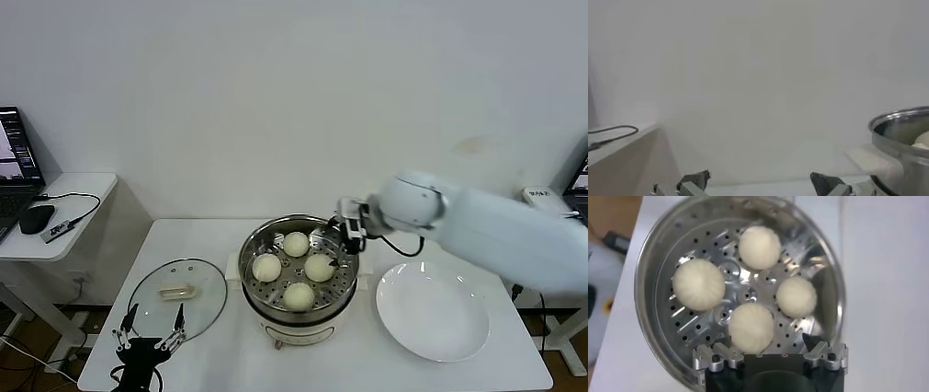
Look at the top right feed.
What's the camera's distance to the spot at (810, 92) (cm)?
69.0
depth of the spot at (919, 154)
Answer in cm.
28.5
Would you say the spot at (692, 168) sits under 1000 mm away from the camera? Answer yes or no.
yes
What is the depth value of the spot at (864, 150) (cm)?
36.6
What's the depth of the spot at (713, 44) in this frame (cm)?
69.3
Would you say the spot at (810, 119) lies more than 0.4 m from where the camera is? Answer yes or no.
yes
